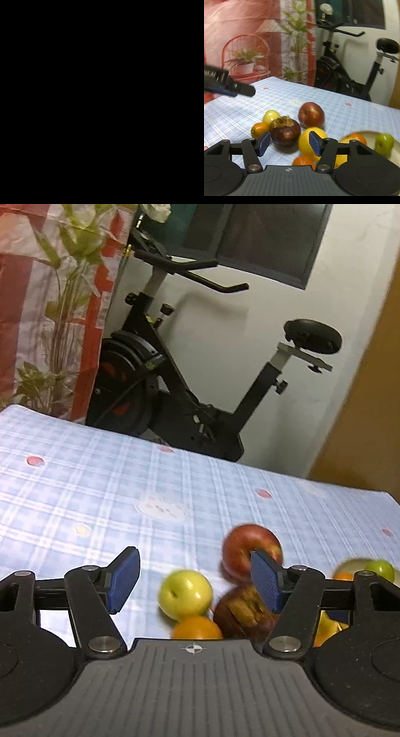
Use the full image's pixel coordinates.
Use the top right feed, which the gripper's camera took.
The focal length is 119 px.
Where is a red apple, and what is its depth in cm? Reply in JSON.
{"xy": [311, 114], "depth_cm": 24.6}
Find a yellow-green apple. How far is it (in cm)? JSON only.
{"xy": [270, 116], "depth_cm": 24.2}
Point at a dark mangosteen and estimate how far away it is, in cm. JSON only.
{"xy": [286, 131], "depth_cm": 20.1}
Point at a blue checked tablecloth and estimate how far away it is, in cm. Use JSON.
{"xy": [226, 114], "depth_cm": 33.0}
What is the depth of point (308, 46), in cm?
104.9
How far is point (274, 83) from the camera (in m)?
0.559
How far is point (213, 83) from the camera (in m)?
0.107
